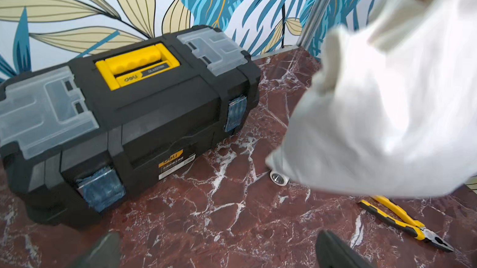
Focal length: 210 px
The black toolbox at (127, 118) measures 0.236 m across.
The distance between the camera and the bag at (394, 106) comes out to 0.118 m.
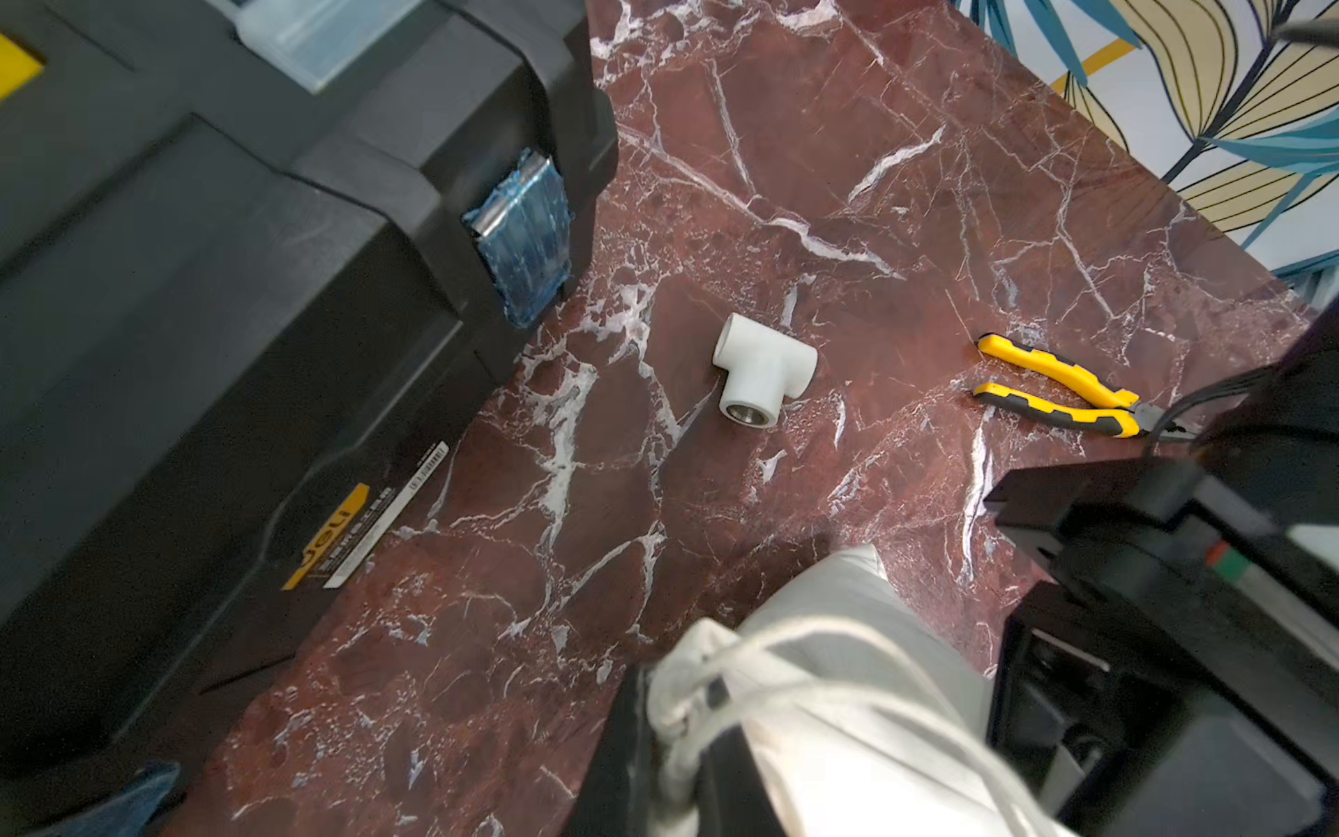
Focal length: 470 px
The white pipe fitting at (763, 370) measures 0.062 m across.
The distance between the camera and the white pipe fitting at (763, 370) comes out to 0.295 m.
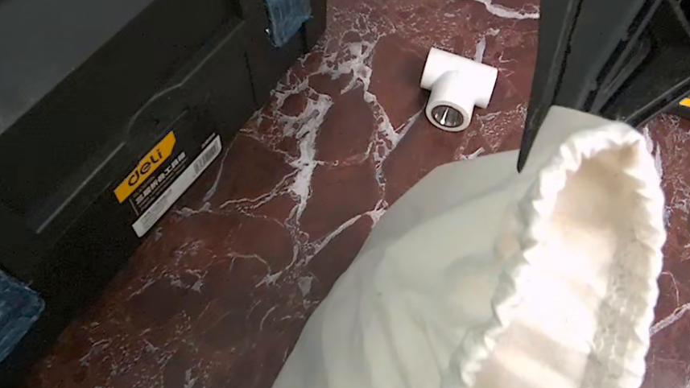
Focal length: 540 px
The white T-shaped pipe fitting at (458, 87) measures 0.060 m across.
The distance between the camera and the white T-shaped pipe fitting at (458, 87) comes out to 0.449 m.
